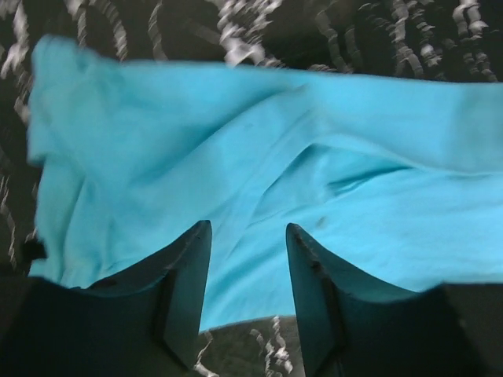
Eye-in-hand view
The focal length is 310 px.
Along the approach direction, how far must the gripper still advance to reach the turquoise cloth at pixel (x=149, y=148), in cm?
Looks like 9.2 centimeters.
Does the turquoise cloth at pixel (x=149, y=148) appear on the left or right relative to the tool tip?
Going by the photo, left.
